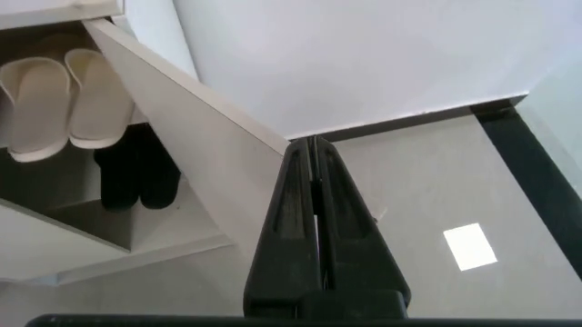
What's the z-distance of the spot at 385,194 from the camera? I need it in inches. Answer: It's roughly 36 in from the lens.
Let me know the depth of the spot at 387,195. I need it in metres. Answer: Close to 0.92 m.
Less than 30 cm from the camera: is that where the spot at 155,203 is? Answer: No.
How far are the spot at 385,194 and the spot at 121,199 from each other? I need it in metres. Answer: Roughly 0.72 m.
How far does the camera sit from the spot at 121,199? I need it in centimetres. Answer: Around 63 cm.
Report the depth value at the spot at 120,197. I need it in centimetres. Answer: About 64 cm.
